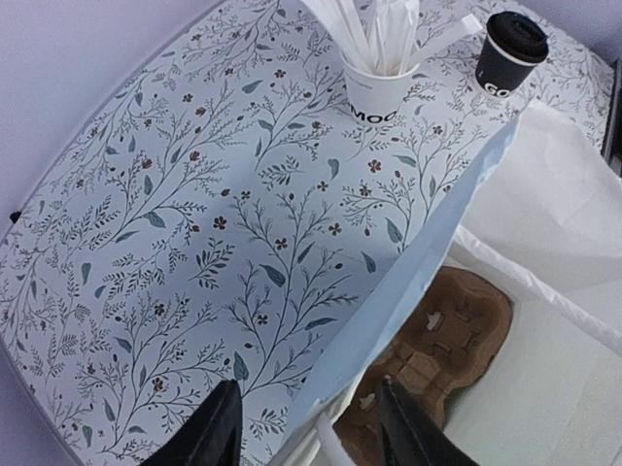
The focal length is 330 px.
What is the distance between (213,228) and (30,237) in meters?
0.34

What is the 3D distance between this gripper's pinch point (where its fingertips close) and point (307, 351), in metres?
0.25

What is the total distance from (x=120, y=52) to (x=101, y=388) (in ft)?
1.71

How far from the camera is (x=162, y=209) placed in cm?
39.6

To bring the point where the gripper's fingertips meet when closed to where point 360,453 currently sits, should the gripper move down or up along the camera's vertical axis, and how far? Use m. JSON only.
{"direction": "down", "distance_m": 0.178}

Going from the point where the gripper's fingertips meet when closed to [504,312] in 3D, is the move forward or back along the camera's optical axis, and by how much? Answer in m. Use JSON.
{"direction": "forward", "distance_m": 0.171}

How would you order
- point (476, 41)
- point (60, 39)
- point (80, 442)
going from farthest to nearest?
point (476, 41), point (60, 39), point (80, 442)

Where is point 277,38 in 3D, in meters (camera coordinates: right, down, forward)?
(-0.049, -0.305, 0.471)

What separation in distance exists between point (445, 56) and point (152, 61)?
0.49 m

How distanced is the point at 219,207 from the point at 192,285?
3.90 inches

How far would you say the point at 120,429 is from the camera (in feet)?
1.04

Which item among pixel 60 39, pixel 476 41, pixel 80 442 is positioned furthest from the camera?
pixel 476 41

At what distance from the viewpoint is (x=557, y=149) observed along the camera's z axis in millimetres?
109

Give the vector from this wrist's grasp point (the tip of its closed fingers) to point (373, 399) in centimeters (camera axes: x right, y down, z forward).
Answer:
(6.7, 12.4, 21.1)

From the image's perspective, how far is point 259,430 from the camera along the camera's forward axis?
311mm

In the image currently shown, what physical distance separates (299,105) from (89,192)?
1.087ft

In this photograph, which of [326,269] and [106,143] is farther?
[106,143]

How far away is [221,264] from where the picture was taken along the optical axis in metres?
0.37

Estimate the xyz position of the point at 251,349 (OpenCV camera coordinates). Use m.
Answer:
(-0.062, 0.132, 0.339)

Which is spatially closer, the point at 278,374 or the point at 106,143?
the point at 278,374

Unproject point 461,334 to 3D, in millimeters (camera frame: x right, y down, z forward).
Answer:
(158, 110, 307)

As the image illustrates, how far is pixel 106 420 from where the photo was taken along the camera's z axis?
32.0 cm

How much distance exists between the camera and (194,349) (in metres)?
0.34

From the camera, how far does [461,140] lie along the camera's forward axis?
1.290 feet

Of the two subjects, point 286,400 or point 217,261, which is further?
point 217,261

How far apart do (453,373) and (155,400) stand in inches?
12.91

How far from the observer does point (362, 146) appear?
1.311ft
